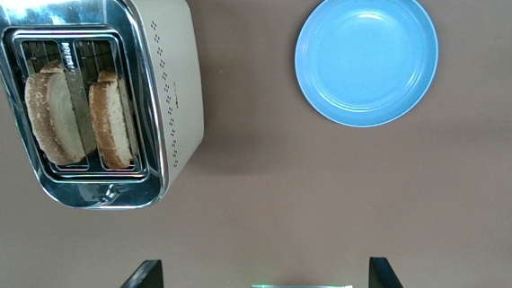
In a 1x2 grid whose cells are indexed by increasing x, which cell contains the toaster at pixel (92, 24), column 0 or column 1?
Column 0
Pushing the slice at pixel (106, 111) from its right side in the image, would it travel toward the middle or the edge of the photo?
The edge
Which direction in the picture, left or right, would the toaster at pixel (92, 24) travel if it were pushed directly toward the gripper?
Right
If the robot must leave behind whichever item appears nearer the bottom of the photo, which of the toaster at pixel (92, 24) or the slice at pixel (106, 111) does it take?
The toaster
